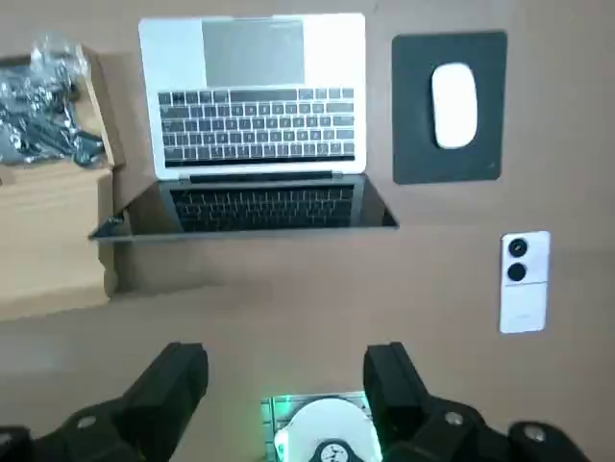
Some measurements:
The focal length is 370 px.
the point at (300, 447) observed depth: 0.63 m.
the point at (277, 300) observed depth: 0.59 m.
the point at (408, 102) observed depth: 0.53 m.
the point at (588, 440) observed depth: 0.66 m.
the point at (88, 182) observed depth: 0.47 m.
the point at (361, 37) observed depth: 0.51 m.
the point at (509, 85)–the point at (300, 447) distance: 0.66 m.
the point at (509, 85) distance from lens: 0.53 m.
